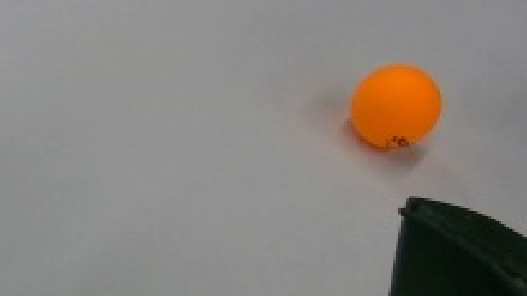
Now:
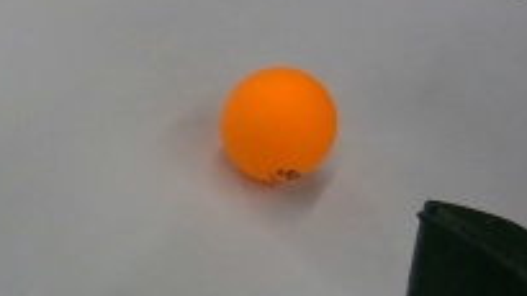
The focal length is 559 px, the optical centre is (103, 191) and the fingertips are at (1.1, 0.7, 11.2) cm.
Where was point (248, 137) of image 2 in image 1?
[371, 113]
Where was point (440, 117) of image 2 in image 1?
[519, 122]
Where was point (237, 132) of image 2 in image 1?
[363, 109]
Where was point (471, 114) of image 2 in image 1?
out of view
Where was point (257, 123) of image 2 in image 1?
[379, 103]
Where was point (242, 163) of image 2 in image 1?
[364, 131]
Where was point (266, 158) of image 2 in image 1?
[383, 129]
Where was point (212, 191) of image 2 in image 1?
[335, 152]
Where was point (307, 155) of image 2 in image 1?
[415, 130]
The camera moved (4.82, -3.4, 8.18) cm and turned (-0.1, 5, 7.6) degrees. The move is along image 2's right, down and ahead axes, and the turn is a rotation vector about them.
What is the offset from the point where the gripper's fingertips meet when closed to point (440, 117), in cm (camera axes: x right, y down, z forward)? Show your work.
Match in image 1: (519, 122)
Lens distortion: small
With the camera's turn undone = (519, 122) rotated by (0.1, -5, -7.6) degrees = (436, 77)
Shift in y = 77 − 117 = -40 px
Pixels from centre = 77 − 191 = -114 px
Depth = (focal length × move down − pixels from centre × move ahead) ÷ shift = (559 × (-3.4) − (-114) × 8.18) ÷ (-40) = (-1900.6 − (-932.52)) ÷ (-40) = -968.08 ÷ (-40) = 24.2 cm
Right of the camera ≈ 14.8 cm
Down from the camera ≈ -3.3 cm
From the fingertips = (right, down, depth) − fingertips = (14.8, -3.3, 24.2) − (1.1, 0.7, 11.2) = (13.7, -4.0, 13.0) cm
Between the fingers? no
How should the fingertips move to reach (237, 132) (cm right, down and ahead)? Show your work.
Match in image 1: (363, 109)
Lens distortion: small
With the camera's turn undone = (363, 109) rotated by (0.1, -5, -7.6) degrees = (294, 81)
Shift in x = 294 − 237 = 57 px
Pixels from centre = 294 − 103 = 191 px
Depth = (focal length × move right − pixels from centre × move ahead) ÷ shift = (559 × 4.82 − 191 × 8.18) ÷ 57 = (2694.38 − 1562.38) ÷ 57 = 1132 ÷ 57 = 19.9 cm
Right of the camera = (x − centre x) × depth ÷ focal length = (237 − 103) × 19.9 ÷ 559 = 4.8 cm
Down from the camera = (y − centre y) × depth ÷ focal length = (132 − 191) × 19.9 ÷ 559 = -2.1 cm
From the fingertips = (right, down, depth) − fingertips = (4.8, -2.1, 19.9) − (1.1, 0.7, 11.2) = (3.7, -2.8, 8.7) cm
Between the fingers? no
